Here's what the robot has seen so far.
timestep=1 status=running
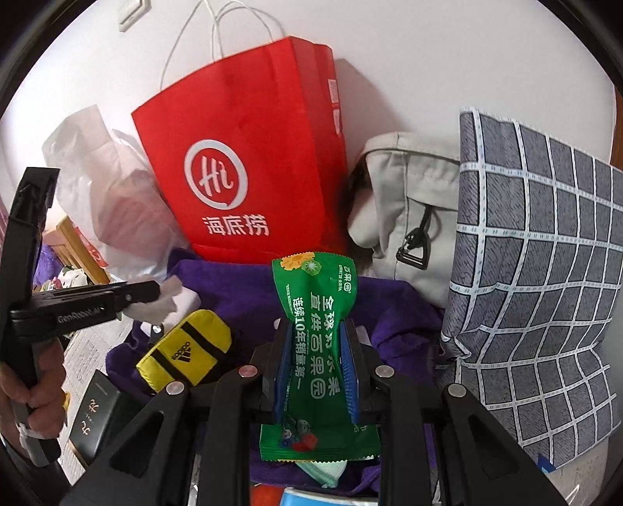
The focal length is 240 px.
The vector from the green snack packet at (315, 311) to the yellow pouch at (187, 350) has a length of 17 cm.
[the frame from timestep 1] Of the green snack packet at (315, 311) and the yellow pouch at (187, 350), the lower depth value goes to the green snack packet.
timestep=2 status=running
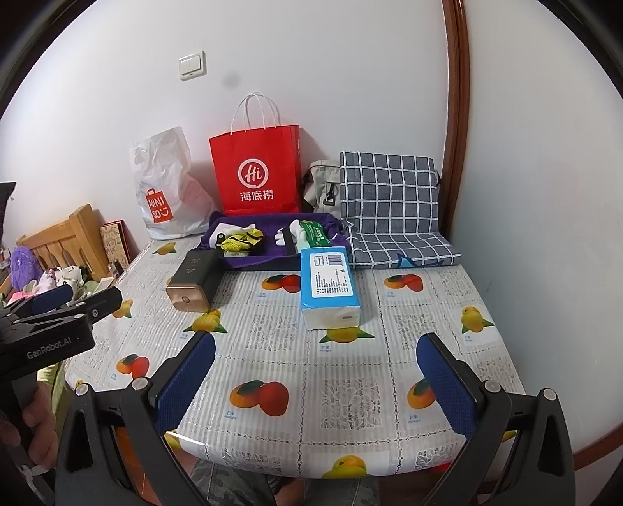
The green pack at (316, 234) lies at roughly 56 cm from the camera.
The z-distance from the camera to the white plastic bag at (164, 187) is 52 cm.
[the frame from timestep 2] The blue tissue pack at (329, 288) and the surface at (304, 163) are 48 cm apart.
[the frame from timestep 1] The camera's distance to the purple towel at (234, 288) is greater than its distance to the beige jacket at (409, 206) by 9 cm.
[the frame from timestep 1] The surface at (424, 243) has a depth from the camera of 21 cm.
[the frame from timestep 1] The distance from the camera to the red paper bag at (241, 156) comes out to 21 cm.
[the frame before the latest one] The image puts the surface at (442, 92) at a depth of 20 cm.
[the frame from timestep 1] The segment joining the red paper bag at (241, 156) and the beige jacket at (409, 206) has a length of 17 cm.
